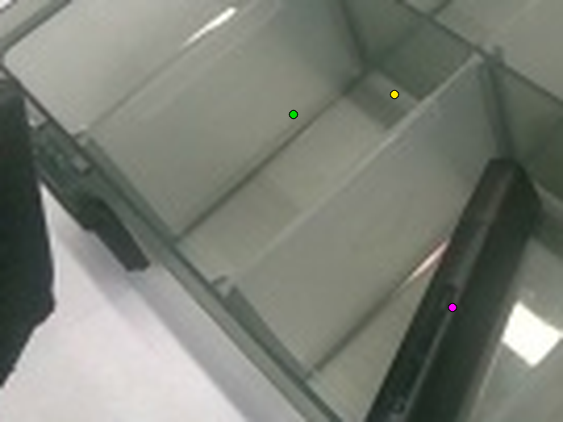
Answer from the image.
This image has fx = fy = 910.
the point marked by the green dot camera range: 21.3 cm
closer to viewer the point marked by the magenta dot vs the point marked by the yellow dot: the point marked by the magenta dot
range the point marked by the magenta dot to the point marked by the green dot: 6.9 cm
